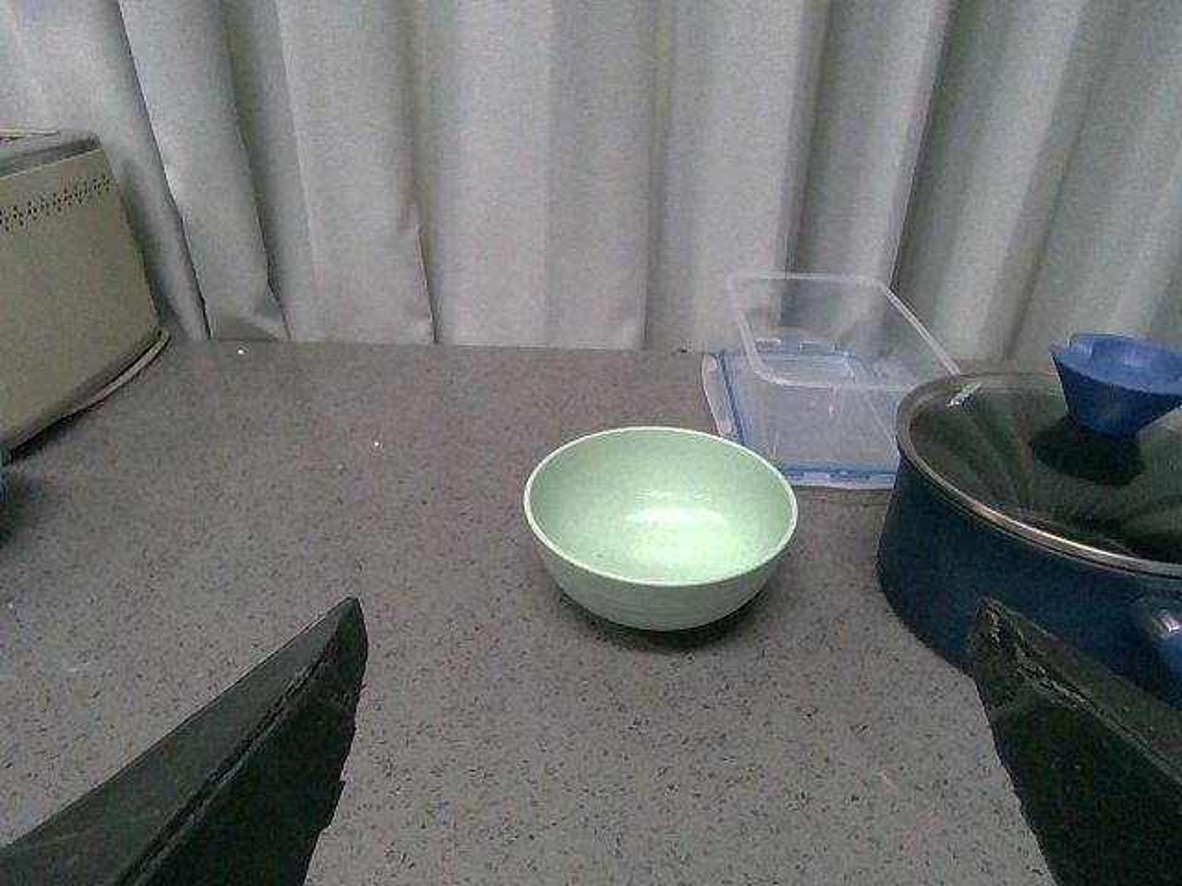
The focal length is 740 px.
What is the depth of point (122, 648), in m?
0.37
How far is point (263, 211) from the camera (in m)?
0.65
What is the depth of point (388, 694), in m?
0.34
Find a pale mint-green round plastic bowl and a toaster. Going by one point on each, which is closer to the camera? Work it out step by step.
Pale mint-green round plastic bowl: at (662, 526), depth: about 43.5 cm
Toaster: at (80, 323), depth: about 57.9 cm
Compare the depths: 43.5 < 57.9
Closer to the camera: pale mint-green round plastic bowl
